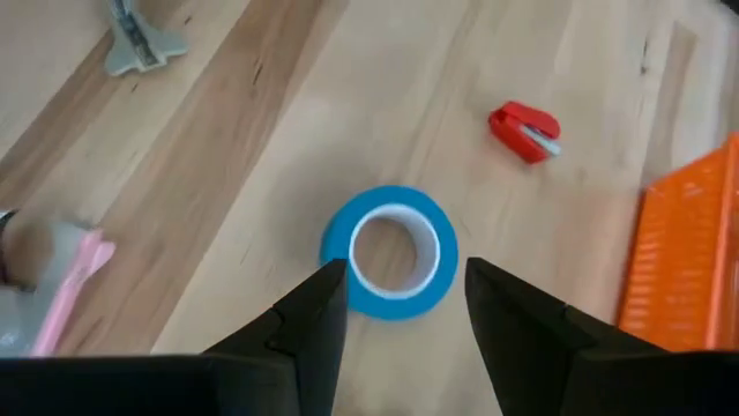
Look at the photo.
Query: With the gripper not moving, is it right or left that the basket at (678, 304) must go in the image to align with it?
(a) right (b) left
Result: (b)
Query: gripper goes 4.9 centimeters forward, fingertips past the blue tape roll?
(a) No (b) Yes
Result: (a)
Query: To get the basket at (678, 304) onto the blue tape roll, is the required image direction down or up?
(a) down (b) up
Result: (b)
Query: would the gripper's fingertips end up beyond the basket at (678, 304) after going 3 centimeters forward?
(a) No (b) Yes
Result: (a)
